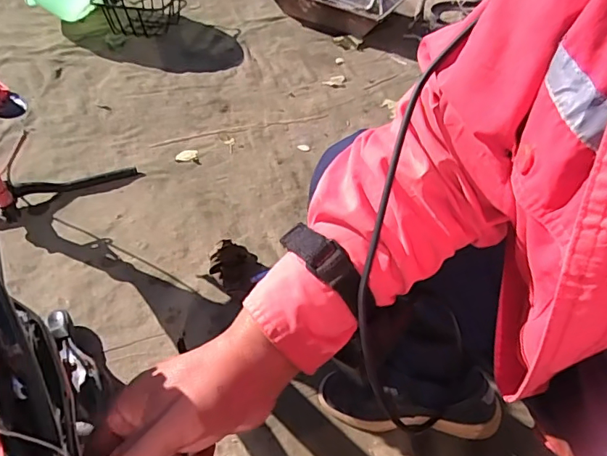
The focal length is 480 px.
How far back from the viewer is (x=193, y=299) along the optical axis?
2.947ft

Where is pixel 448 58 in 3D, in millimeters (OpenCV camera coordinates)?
(88, -102, 289)

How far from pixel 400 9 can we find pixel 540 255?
160.6 centimetres

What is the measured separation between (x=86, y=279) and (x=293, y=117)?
2.245 ft

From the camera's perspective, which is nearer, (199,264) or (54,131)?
(199,264)

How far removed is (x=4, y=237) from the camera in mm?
995

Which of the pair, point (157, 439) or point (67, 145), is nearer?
point (157, 439)

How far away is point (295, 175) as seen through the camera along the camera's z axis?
1.150m

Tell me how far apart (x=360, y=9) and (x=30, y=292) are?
1439 mm

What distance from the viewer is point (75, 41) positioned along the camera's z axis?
5.392 ft

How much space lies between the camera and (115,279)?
0.932 meters

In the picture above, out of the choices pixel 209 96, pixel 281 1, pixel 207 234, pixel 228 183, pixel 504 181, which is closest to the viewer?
pixel 504 181

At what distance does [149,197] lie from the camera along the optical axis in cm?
110.7

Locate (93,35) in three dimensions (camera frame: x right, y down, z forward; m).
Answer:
(-0.690, -0.635, 1.641)

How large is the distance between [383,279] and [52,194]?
0.980m

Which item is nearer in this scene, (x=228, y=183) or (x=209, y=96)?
(x=228, y=183)

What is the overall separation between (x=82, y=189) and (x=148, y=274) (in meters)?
0.321

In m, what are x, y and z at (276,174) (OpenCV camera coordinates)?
(-0.063, -0.127, 1.158)

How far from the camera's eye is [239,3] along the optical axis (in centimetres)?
187.1

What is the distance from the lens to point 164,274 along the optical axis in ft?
3.078

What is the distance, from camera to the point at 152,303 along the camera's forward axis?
90.0 centimetres

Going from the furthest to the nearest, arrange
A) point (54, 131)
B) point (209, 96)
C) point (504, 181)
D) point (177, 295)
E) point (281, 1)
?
point (281, 1), point (209, 96), point (54, 131), point (177, 295), point (504, 181)

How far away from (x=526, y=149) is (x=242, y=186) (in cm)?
92.4
